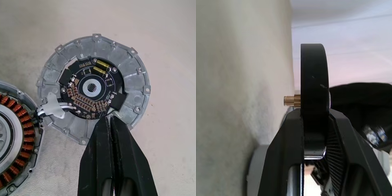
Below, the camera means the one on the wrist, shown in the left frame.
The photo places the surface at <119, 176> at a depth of 64 millimetres.
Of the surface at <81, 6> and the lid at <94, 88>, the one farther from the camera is the surface at <81, 6>.
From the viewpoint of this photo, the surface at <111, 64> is 130 millimetres away.
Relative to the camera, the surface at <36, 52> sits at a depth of 185 millimetres.
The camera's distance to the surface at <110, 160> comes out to 65 millimetres.
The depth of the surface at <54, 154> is 144 millimetres.
